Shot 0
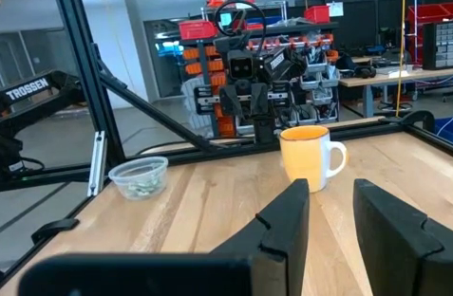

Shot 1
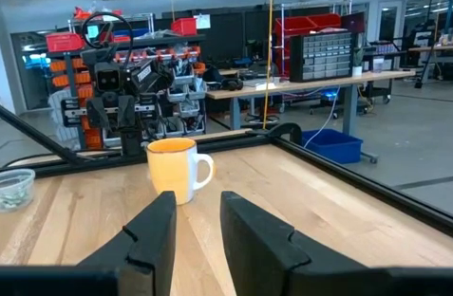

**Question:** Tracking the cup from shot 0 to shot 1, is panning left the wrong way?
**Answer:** no

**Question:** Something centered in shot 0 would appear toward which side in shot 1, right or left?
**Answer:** left

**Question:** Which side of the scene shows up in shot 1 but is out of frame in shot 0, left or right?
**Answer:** right

